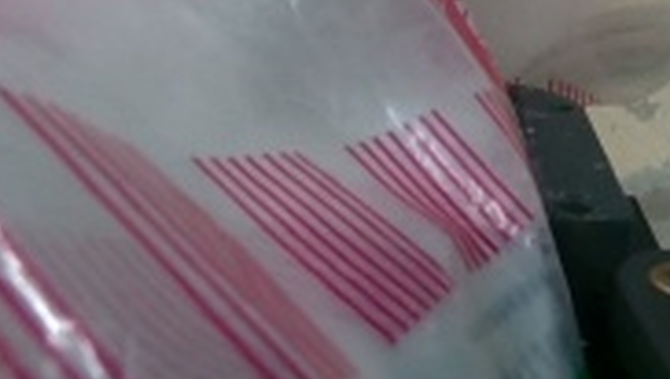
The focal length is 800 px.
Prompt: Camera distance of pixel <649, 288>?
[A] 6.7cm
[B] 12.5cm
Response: A

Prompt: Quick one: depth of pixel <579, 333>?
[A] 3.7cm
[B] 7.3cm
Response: B

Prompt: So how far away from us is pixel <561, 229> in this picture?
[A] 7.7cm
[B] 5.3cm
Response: A

